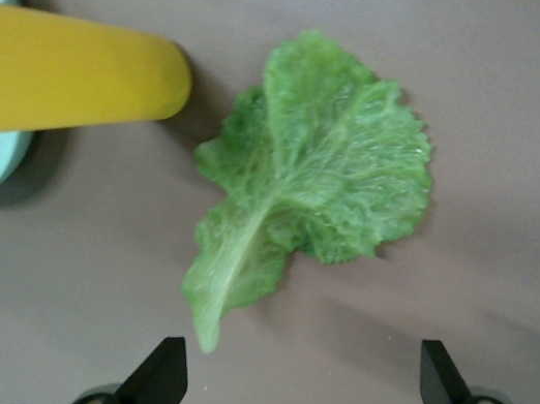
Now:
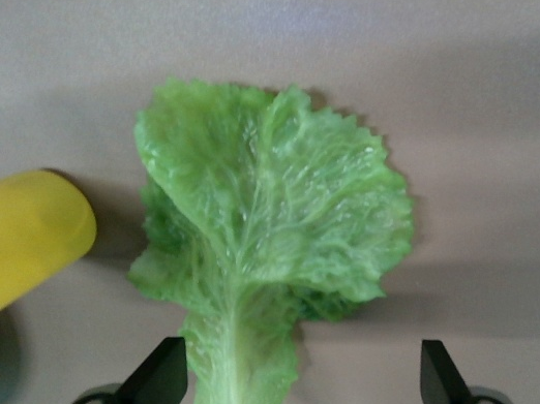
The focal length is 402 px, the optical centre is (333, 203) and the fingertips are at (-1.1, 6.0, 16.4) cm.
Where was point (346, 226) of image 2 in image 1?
[374, 195]
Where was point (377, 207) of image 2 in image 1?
[402, 193]
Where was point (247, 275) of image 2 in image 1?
[288, 193]
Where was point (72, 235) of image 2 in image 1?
[172, 99]
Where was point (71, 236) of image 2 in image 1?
[171, 99]
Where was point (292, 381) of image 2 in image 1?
[268, 291]
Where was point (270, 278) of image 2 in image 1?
[305, 203]
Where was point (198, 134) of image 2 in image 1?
[309, 77]
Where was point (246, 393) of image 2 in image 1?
[236, 279]
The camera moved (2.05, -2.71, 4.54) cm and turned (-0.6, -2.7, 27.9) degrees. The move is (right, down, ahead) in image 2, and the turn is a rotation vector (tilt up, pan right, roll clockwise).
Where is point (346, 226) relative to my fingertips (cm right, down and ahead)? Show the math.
Match in image 1: (374, 195)
Lens distortion: small
Corrected for the turn = (374, 195) rotated by (0.6, 2.7, -27.9) degrees = (383, 168)
Disparity in y = 168 - 226 = -58 px
Pixels from centre = 168 - 203 = -35 px
Depth = (focal length * move down - pixels from centre * move ahead) / disparity = (402 * (-2.71) - (-35) * 4.54) / (-58) = (-1089.42 - (-158.9)) / (-58) = -930.52 / (-58) = 16.0 cm
Right of the camera = (x - centre x) * depth / focal length = (346 - 333) * 16.0 / 402 = 0.5 cm
Down from the camera = (y - centre y) * depth / focal length = (226 - 203) * 16.0 / 402 = 0.9 cm
Offset = (right, down, depth) - fingertips = (0.5, 0.9, 16.0) - (-1.1, 6.0, 16.4) = (1.6, -5.1, -0.4) cm
Would the fingertips close on that exact spot? no
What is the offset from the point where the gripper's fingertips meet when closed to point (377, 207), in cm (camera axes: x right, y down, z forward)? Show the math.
Match in image 1: (402, 193)
Lens distortion: small
Corrected for the turn = (402, 193) rotated by (0.6, 2.7, -27.9) degrees = (407, 153)
Disparity in y = 153 - 207 = -54 px
Pixels from centre = 153 - 203 = -50 px
Depth = (focal length * move down - pixels from centre * move ahead) / disparity = (402 * (-2.71) - (-50) * 4.54) / (-54) = (-1089.42 - (-227)) / (-54) = -862.42 / (-54) = 16.0 cm
Right of the camera = (x - centre x) * depth / focal length = (377 - 333) * 16.0 / 402 = 1.8 cm
Down from the camera = (y - centre y) * depth / focal length = (207 - 203) * 16.0 / 402 = 0.2 cm
Offset = (right, down, depth) - fingertips = (1.8, 0.2, 16.0) - (-1.1, 6.0, 16.4) = (2.9, -5.8, -0.4) cm
Would the fingertips close on that exact spot? no
